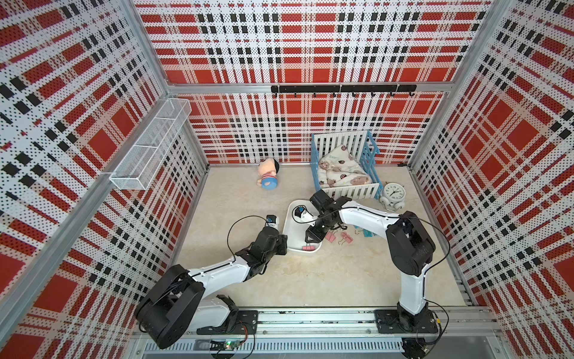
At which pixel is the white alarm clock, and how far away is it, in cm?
(394, 196), 104.7 cm
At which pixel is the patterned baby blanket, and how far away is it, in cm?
(337, 168), 119.2 cm
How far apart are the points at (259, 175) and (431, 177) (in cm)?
88.6
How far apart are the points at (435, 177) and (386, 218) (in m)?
0.70
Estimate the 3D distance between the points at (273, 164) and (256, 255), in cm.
54.2
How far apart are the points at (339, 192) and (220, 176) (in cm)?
64.0
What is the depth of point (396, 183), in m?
1.08
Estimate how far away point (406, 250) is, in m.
0.50
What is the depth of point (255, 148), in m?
1.22
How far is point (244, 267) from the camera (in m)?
0.60
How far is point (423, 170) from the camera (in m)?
1.19
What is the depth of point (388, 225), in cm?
53.4
